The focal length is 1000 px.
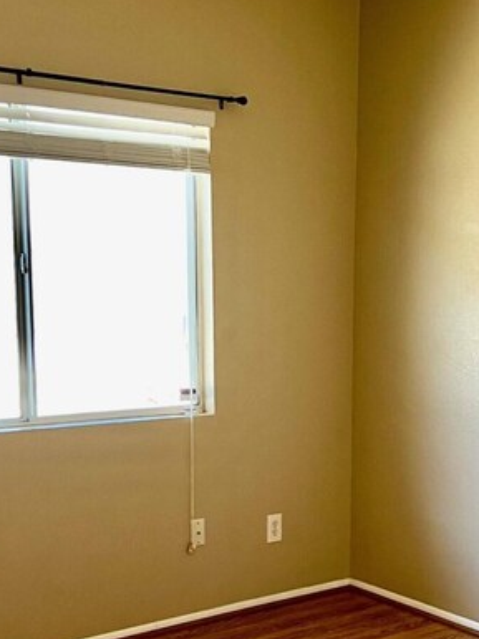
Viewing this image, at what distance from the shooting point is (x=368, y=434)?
4322 mm

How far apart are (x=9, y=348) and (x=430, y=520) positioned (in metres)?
1.78

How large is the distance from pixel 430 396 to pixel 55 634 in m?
1.71

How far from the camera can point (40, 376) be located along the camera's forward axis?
363cm

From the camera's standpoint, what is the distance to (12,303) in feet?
11.7

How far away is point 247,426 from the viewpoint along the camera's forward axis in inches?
161

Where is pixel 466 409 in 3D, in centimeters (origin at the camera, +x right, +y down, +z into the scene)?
(88, 35, 383)

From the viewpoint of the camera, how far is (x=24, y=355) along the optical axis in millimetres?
3566

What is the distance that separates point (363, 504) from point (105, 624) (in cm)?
127

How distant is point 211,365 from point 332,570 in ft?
3.80

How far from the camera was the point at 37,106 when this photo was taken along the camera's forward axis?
3.51 m

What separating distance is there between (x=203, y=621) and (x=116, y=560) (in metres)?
0.49

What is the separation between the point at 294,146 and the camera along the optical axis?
416 cm

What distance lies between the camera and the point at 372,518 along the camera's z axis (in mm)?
4308

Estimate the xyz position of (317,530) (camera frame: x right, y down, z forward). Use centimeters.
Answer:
(34, 93, 432)

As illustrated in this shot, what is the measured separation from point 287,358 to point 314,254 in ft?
1.48

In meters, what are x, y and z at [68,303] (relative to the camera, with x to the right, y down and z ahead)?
(-0.61, -0.05, 3.68)

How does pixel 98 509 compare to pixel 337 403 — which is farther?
pixel 337 403

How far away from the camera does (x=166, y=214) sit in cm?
393

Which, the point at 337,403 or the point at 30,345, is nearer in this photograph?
the point at 30,345
